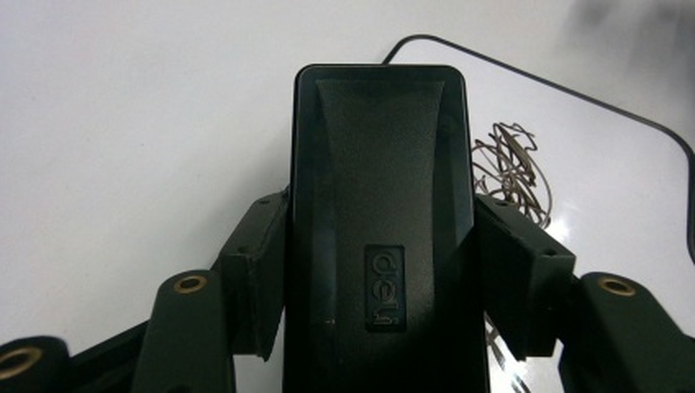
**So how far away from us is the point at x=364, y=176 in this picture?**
I'd estimate 3.4 inches.

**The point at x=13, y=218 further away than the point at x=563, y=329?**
yes

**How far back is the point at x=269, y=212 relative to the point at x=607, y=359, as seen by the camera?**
Around 1.3 inches deeper.

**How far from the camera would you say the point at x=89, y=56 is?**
7.6 inches or so.

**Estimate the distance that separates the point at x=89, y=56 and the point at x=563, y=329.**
Close to 9.7 inches.

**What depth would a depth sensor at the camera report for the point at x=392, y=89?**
Depth: 3.8 inches.

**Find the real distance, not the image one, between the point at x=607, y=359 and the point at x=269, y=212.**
Straight line: 2.7 inches.

